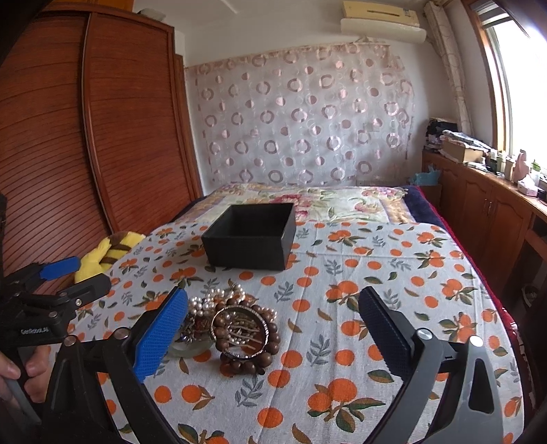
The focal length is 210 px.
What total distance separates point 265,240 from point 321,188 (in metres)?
1.190

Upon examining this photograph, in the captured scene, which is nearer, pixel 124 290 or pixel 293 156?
pixel 124 290

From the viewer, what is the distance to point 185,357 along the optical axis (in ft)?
0.593

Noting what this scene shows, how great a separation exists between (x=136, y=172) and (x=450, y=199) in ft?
7.184

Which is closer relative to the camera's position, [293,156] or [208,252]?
[208,252]

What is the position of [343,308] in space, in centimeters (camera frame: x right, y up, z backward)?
(8.2, -10.0, -22.4)

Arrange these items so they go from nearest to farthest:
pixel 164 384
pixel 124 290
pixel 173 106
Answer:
pixel 164 384
pixel 124 290
pixel 173 106

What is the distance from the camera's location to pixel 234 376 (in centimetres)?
16.1

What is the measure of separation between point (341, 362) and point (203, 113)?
2.478 m

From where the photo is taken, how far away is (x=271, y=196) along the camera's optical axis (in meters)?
1.398

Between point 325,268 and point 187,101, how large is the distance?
249.3cm

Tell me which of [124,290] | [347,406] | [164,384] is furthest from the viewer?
[124,290]

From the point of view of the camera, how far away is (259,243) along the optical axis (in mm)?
287

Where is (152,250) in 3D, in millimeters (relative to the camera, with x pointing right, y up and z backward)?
(-260, -59, -402)

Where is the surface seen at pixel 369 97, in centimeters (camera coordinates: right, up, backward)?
(91.9, 120.7, -163.8)

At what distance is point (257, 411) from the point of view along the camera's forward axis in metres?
0.126

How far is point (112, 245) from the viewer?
0.544m

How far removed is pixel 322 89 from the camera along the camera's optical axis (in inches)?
68.01

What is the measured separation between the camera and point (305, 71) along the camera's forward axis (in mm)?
1679

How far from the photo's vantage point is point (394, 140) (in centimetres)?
175.1

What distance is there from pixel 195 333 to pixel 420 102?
7.994 feet

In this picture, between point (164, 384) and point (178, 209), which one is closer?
point (164, 384)

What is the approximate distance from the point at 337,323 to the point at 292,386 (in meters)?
0.087
